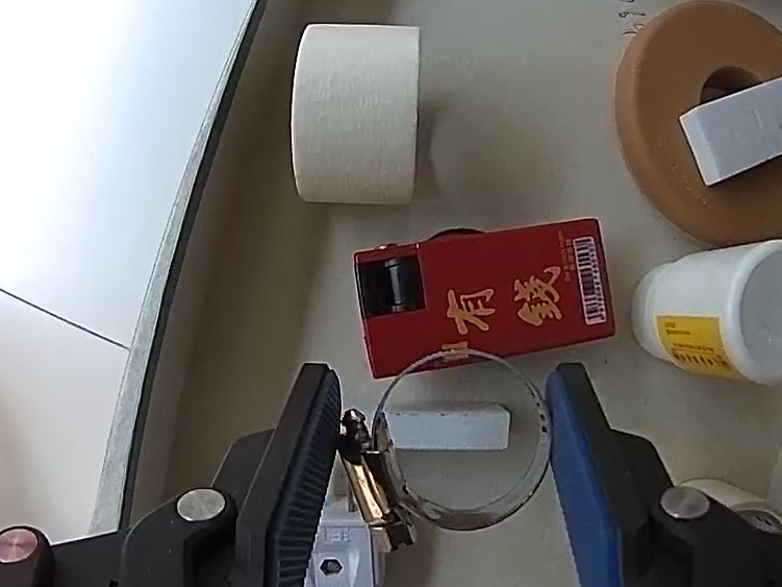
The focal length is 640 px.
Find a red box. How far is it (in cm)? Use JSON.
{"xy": [522, 290], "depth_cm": 16.2}
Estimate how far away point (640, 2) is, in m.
0.202
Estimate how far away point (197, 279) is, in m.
0.163
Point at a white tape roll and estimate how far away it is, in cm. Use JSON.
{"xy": [354, 73], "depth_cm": 14.3}
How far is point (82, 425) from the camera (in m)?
0.649
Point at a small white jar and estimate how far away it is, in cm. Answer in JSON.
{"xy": [742, 313], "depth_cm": 12.8}
